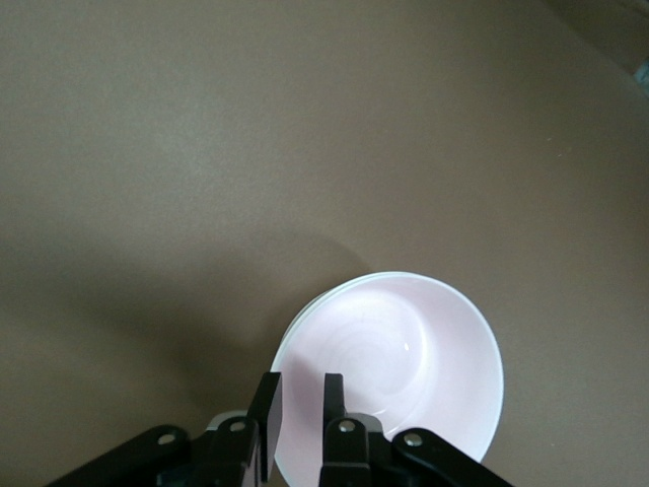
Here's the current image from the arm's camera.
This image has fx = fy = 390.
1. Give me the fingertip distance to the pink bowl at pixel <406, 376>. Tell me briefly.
The distance from the fingertips to the pink bowl at pixel <406, 376> is 0.071 m.
